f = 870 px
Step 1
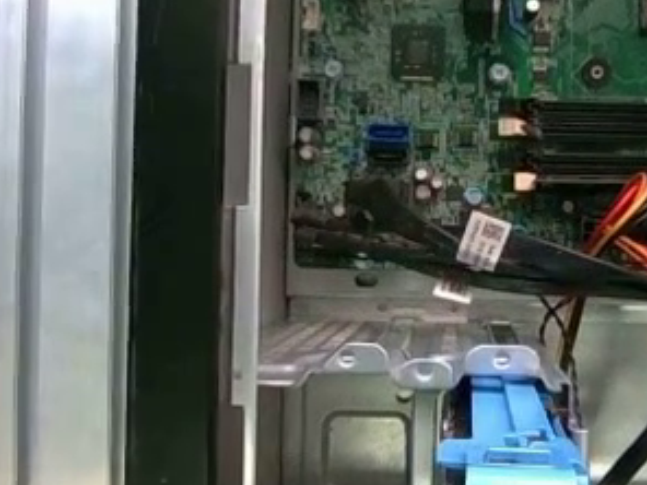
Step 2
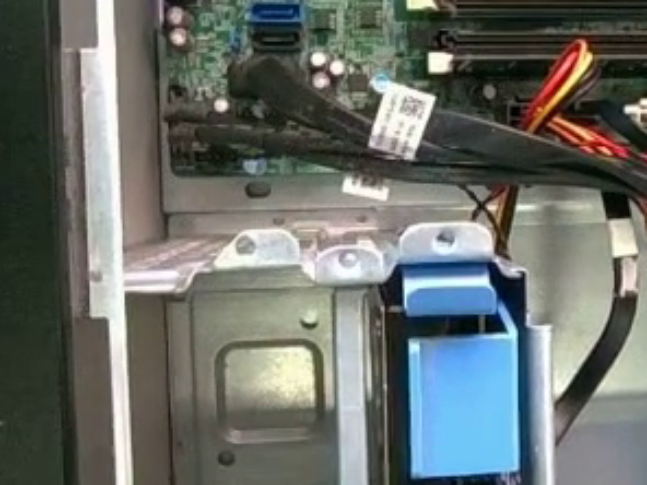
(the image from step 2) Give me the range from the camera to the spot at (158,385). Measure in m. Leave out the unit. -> 0.299
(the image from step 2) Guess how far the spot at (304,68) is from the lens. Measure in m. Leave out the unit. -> 0.295
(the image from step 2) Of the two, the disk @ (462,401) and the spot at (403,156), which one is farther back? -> spot at (403,156)
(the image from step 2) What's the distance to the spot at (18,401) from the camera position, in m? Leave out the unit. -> 0.145
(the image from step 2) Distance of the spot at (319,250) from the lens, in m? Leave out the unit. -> 0.160
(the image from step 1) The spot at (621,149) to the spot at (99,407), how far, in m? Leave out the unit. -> 0.239
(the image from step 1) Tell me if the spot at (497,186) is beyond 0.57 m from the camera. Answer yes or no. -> no
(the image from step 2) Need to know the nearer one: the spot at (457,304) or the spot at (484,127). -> spot at (457,304)
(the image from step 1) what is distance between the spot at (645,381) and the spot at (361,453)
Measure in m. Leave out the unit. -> 0.121
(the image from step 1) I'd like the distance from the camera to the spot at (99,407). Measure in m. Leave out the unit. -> 0.380
